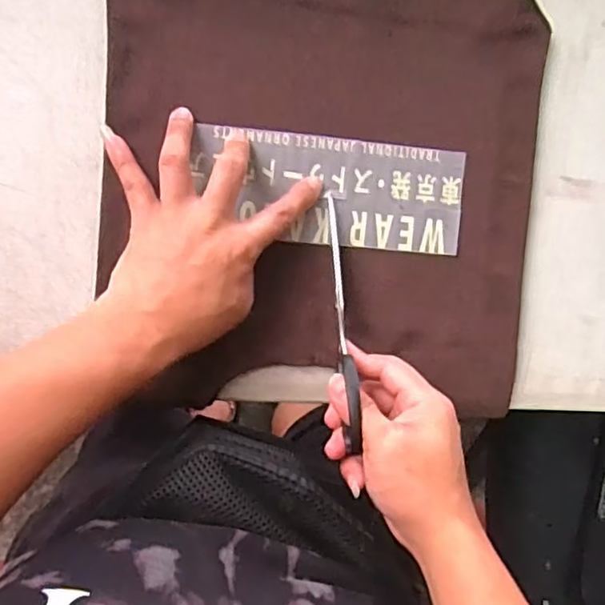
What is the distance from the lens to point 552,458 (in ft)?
2.493

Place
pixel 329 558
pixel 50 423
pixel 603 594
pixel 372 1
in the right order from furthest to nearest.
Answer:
pixel 603 594 > pixel 372 1 > pixel 329 558 > pixel 50 423

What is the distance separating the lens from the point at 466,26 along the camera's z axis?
0.445 metres

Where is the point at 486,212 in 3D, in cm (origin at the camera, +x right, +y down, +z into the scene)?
(13.9, -6.8, 46.7)

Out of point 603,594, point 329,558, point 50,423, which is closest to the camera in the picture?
point 50,423

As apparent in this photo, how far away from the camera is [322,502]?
0.418 metres

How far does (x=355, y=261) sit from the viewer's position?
0.464 meters

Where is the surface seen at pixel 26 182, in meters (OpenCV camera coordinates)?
(-0.192, -0.083, 0.428)

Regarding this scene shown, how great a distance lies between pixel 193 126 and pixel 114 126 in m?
0.054

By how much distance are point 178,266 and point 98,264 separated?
81 mm

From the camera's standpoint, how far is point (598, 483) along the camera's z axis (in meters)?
0.736

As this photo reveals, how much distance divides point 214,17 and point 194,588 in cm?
36.9

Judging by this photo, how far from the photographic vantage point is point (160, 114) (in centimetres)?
43.1

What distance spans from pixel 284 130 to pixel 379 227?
9.9cm

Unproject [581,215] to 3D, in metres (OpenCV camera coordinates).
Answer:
(0.216, -0.067, 0.478)

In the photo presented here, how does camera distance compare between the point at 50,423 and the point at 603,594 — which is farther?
the point at 603,594

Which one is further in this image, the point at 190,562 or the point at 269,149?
the point at 269,149

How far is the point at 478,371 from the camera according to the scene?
1.546 feet

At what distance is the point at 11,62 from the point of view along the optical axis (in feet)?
1.382

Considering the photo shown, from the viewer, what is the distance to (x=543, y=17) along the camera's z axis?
44.9cm

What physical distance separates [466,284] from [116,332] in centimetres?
25.9

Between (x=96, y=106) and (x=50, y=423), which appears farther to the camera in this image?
(x=96, y=106)
